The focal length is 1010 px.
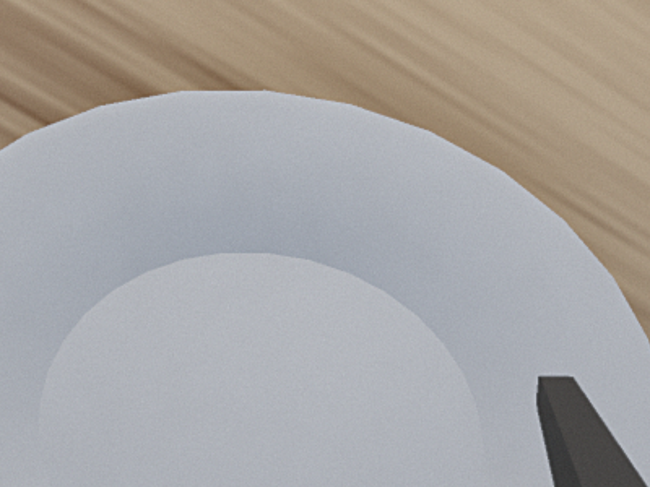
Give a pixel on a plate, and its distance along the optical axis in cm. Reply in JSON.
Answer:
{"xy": [249, 359], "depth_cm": 23.3}

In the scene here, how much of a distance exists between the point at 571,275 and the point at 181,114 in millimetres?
85

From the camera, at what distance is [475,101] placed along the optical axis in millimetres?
208

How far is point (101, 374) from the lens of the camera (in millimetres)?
237

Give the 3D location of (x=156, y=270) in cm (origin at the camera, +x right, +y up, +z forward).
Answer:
(-3.7, -0.6, 22.5)

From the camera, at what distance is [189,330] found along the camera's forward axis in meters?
0.23

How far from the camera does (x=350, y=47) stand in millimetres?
205

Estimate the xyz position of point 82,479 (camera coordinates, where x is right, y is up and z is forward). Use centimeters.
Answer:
(-6.0, -5.8, 25.0)

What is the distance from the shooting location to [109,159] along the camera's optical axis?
0.20 m

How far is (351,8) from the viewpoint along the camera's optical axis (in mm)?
202

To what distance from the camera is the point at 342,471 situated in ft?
0.80

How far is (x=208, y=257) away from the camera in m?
0.22
